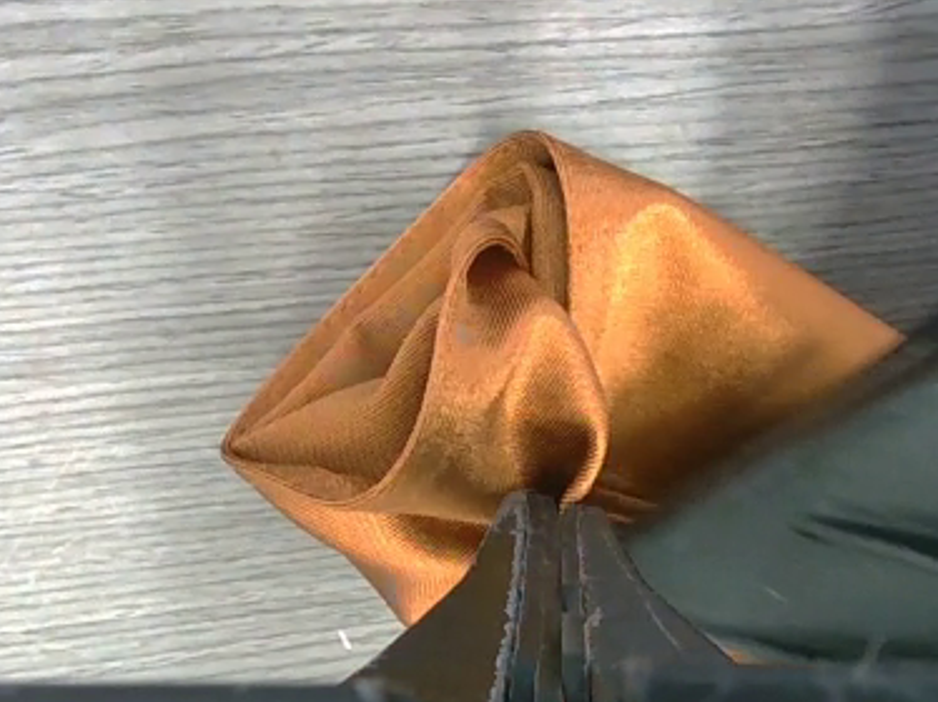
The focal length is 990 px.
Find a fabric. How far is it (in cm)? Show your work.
Position in the image: (568, 334)
Opposite edges: (372, 577), (716, 219)
Apparent size = sqrt((716 - 372)^2 + (577 - 219)^2) = 496 px
Real size ≈ 7.9 cm
Distance from the camera = focal length * real size / apparent size = 990 * 7.9 / 496 = 15.8 cm
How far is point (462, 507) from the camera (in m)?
0.148
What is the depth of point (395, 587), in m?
0.155
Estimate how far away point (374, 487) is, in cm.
14.8
